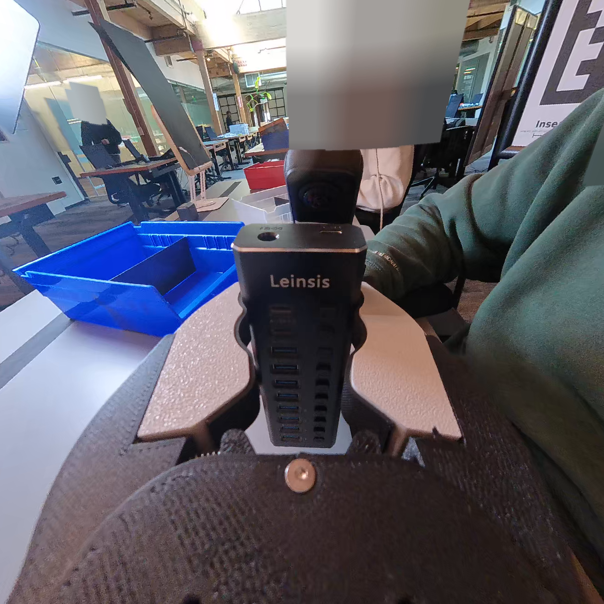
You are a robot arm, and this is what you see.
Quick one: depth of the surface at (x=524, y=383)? About 21.4 centimetres from the camera.
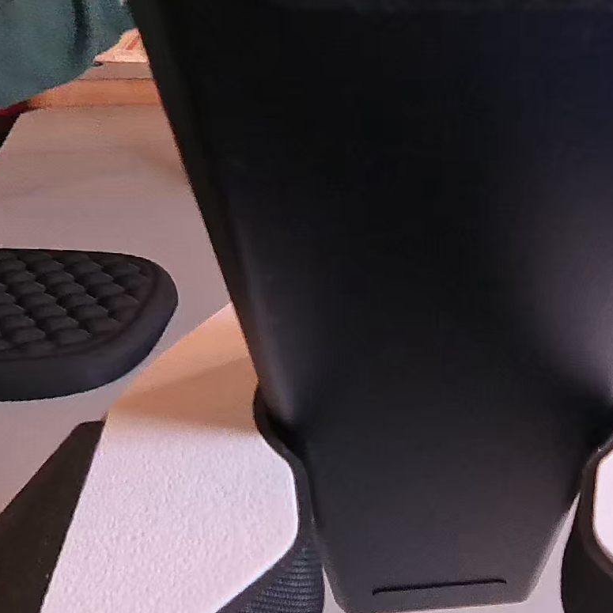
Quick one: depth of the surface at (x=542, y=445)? About 8.6 centimetres from the camera.
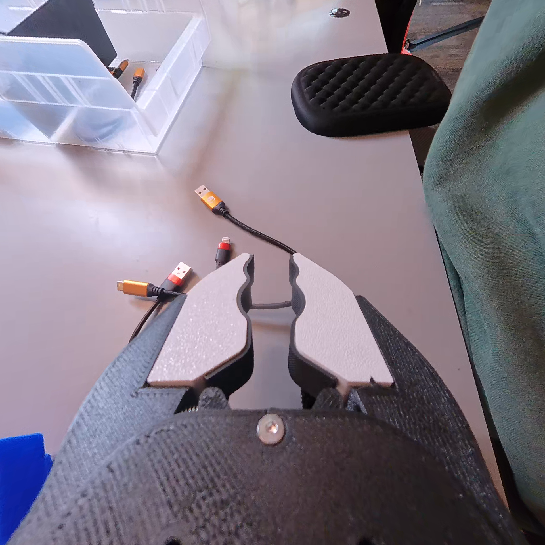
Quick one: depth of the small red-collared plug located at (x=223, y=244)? About 20.2 centimetres from the camera.
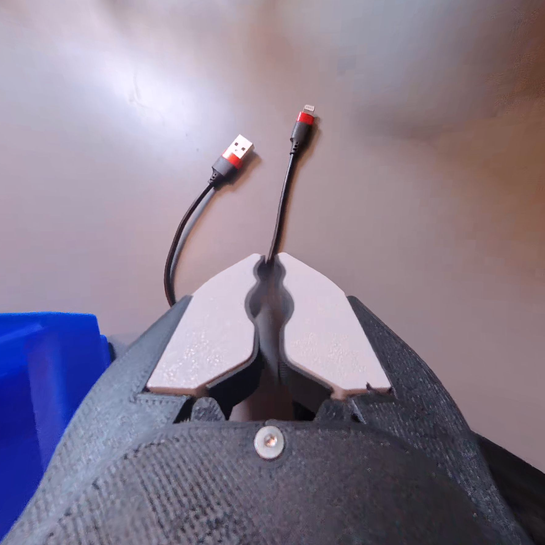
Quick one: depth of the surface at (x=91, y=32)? About 19.3 centimetres from the camera.
